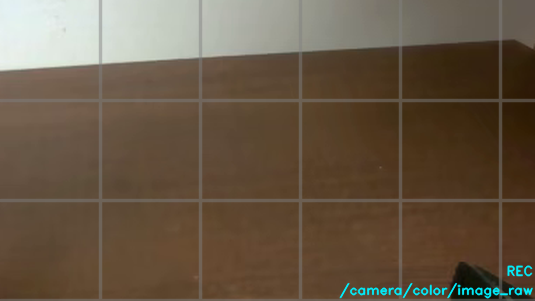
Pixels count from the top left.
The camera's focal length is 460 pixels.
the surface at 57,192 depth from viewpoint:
36.5 centimeters
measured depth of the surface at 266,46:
63.6 centimeters
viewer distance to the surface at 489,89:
58.3 centimeters
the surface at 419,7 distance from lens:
65.9 centimeters
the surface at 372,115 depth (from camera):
50.9 centimeters
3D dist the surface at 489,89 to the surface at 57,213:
50.5 centimeters
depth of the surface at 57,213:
34.4 centimeters
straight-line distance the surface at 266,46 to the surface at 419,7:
21.8 centimeters
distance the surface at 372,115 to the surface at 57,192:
33.1 centimeters
